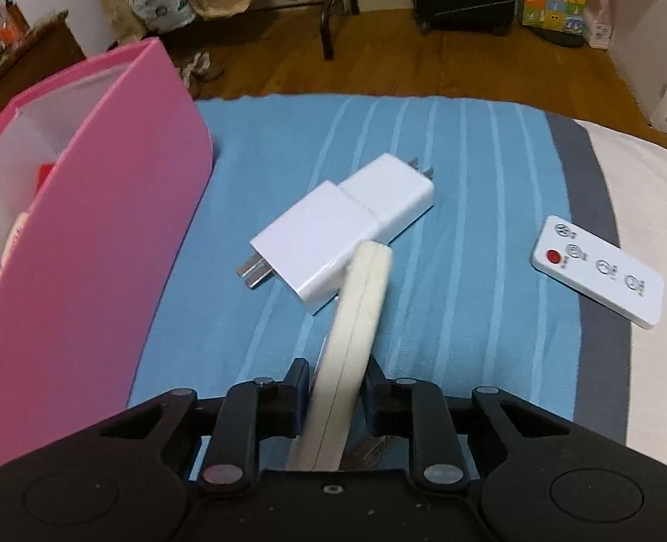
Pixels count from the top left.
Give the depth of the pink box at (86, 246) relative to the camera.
Approximately 14.8 centimeters.

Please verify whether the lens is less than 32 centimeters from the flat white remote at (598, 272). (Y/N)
Y.

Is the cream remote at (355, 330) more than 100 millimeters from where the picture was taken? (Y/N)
Y.

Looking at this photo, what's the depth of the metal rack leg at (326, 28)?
Approximately 99.1 centimeters.

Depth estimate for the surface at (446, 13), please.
Approximately 103.1 centimeters.

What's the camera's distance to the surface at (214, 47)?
Approximately 128.2 centimeters.

